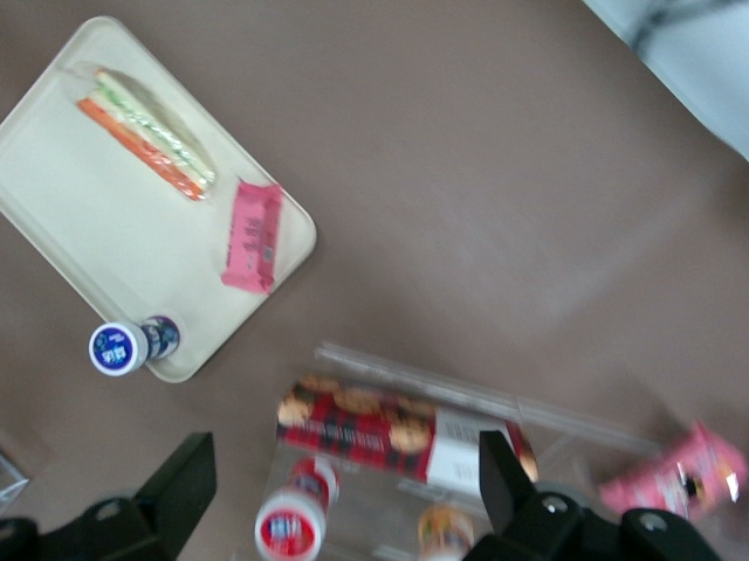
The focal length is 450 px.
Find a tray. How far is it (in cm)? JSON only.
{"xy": [70, 199], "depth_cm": 54.6}
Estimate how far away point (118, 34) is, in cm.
52.7
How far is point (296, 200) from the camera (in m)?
0.518
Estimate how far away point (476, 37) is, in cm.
48.8
